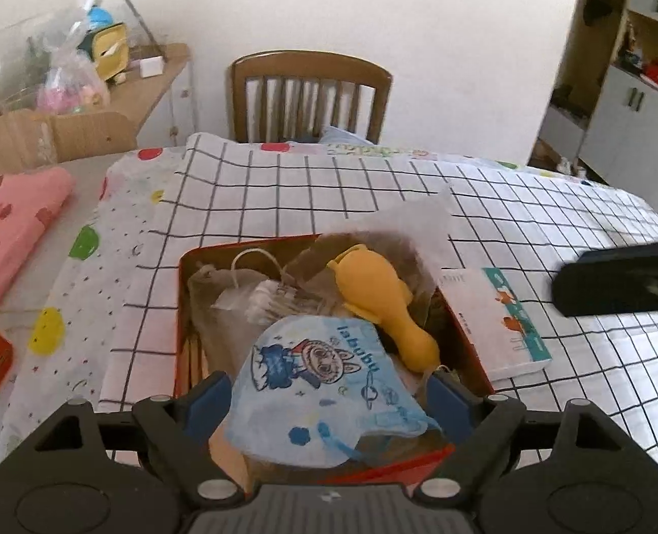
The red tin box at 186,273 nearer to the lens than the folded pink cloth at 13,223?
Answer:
Yes.
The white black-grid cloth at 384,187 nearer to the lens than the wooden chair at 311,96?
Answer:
Yes.
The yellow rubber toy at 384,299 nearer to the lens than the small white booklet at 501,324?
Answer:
Yes.
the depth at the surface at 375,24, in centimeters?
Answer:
98.0 cm.
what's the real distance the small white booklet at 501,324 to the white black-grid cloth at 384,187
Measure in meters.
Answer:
0.248 m.
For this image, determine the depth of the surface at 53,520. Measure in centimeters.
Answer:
3.8 cm.
